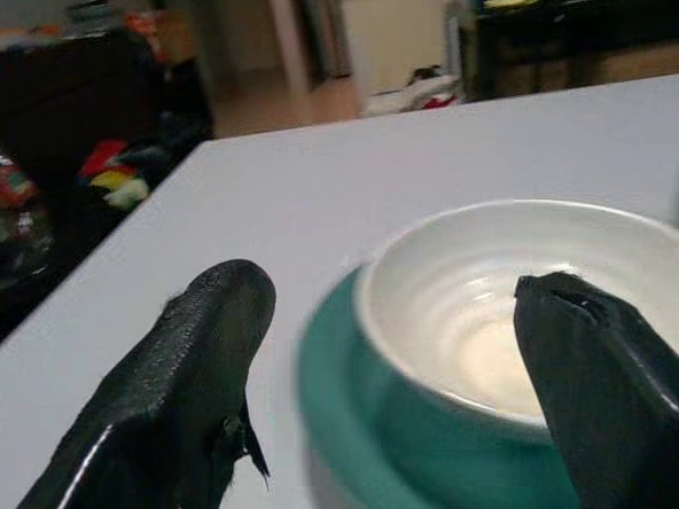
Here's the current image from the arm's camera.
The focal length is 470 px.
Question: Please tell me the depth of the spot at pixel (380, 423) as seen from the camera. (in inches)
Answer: ~9.1 inches

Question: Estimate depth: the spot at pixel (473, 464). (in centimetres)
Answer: ~20.6 centimetres

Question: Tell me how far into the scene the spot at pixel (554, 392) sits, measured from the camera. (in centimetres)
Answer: ~8.6 centimetres

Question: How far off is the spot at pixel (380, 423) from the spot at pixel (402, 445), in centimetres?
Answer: ~1.6 centimetres

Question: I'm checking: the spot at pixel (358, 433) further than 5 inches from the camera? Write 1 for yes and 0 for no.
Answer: 1

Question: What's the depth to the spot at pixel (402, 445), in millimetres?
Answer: ~220 millimetres

